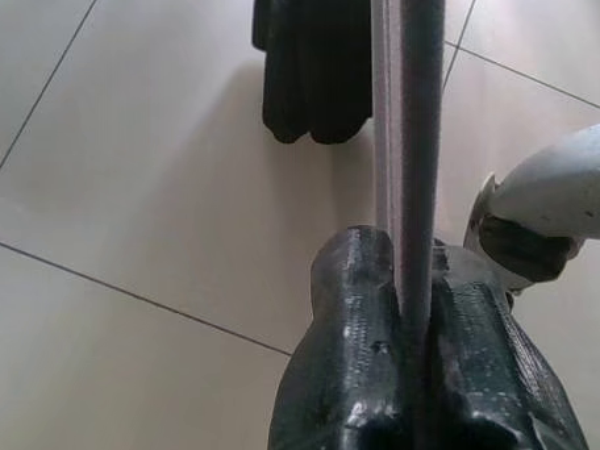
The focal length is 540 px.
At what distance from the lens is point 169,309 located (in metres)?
0.802

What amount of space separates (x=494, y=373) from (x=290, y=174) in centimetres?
80.0

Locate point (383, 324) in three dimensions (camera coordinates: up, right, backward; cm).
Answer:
(-1.3, 1.1, -6.8)

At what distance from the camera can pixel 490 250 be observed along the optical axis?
1.664 ft

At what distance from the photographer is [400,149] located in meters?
0.064

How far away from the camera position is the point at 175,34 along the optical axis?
0.874 meters

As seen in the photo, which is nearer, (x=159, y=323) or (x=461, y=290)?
(x=461, y=290)

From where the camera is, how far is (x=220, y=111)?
863 mm

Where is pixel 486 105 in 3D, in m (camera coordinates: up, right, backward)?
(0.198, 0.313, -0.877)

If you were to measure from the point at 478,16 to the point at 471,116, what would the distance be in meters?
0.185

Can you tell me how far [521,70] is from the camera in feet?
2.916

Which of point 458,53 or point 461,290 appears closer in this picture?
point 461,290

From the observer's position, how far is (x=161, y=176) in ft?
2.761

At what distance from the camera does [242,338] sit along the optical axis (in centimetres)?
80.1

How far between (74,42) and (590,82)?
2.796 feet

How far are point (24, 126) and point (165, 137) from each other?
20.2 cm

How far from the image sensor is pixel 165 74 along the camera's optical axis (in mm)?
865

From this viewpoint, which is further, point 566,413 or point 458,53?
point 458,53

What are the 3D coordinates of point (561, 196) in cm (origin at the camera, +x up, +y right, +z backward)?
(2.1, 20.2, -40.0)

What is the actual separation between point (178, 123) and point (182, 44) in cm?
13.0

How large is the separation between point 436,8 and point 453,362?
41 millimetres
